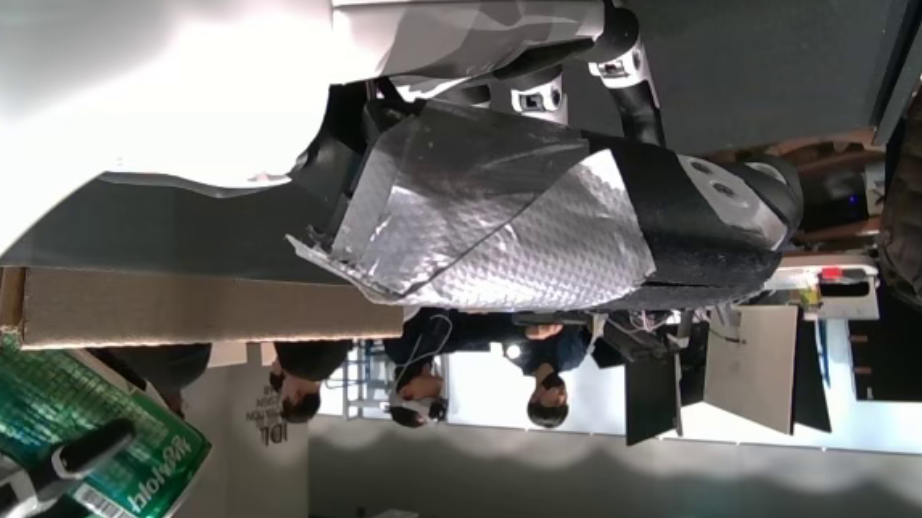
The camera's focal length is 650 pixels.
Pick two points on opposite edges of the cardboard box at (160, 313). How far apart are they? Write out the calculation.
Actual span ≈ 2.2 cm
Opposite edges: (160, 276), (161, 343)
Apparent span = √((161 - 160)² + (343 - 276)²) = 67 px
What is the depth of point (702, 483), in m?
3.387
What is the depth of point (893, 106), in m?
0.245
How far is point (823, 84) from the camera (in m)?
0.239
